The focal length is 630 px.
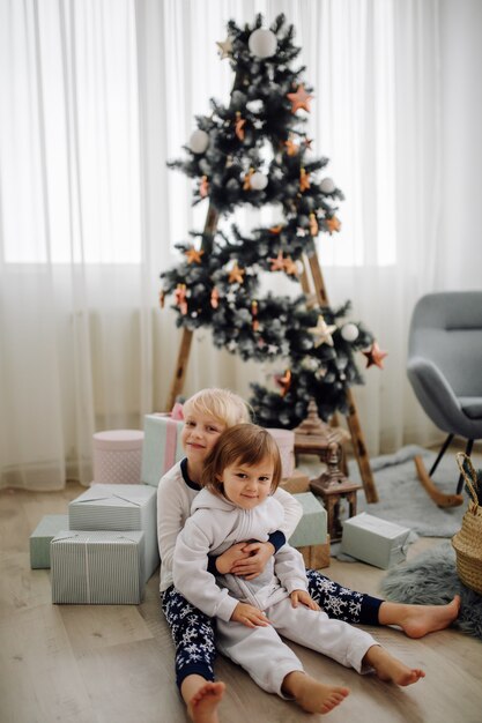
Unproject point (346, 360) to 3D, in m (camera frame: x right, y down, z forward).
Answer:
(0.43, 0.00, 2.60)

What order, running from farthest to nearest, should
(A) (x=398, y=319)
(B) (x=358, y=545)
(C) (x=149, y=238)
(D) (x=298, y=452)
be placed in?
(A) (x=398, y=319)
(C) (x=149, y=238)
(D) (x=298, y=452)
(B) (x=358, y=545)

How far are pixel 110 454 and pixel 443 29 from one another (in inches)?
118

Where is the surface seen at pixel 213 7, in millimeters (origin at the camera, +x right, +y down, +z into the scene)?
(-132, -1686, 3012)

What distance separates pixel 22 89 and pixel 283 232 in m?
1.30

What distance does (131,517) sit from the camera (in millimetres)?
1860

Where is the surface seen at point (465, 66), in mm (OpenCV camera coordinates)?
(1256, -1655, 3545)

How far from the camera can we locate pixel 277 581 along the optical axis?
166cm

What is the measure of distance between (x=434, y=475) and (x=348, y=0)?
2.44 metres

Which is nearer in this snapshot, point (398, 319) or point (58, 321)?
point (58, 321)

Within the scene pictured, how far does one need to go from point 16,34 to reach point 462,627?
2.77 meters

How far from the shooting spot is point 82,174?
9.44 ft

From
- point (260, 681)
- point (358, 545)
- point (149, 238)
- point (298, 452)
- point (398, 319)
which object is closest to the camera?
point (260, 681)

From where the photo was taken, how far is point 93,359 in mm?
3020

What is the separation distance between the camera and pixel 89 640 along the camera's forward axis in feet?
5.24

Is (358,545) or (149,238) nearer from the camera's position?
(358,545)

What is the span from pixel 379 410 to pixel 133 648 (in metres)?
2.27

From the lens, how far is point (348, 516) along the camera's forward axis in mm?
2430

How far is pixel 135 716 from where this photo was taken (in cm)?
131

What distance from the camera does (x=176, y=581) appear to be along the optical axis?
5.01ft

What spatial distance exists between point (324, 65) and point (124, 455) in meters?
2.25

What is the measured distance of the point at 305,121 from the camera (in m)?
2.49

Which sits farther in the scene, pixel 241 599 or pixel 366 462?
pixel 366 462
